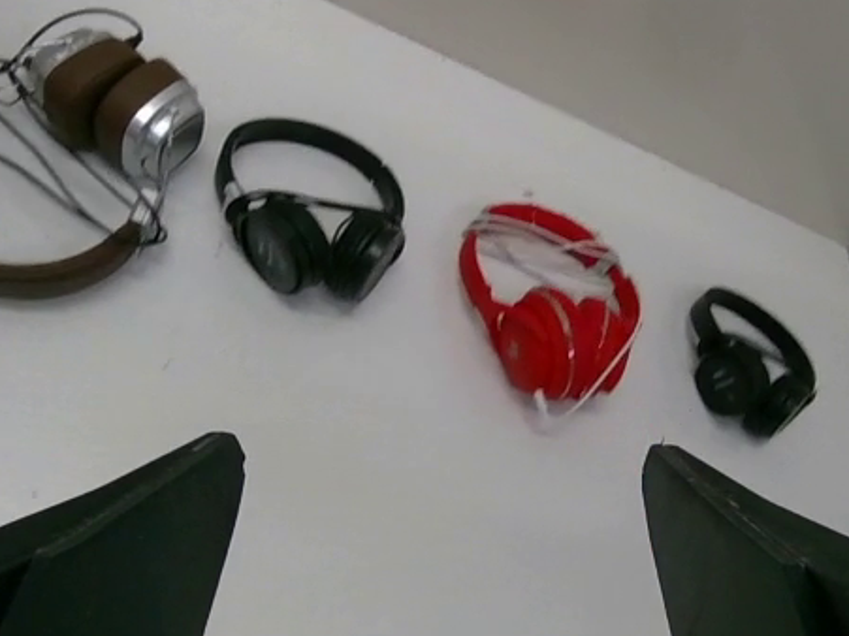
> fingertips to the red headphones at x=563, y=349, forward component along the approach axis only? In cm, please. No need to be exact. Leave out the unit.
29
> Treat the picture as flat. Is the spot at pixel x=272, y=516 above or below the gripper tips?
below
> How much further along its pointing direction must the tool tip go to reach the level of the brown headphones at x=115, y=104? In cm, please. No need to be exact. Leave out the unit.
35
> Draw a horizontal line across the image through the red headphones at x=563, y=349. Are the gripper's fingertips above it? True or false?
false
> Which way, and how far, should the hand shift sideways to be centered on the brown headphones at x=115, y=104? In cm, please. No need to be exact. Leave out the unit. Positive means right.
-23
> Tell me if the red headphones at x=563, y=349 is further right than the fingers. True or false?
true
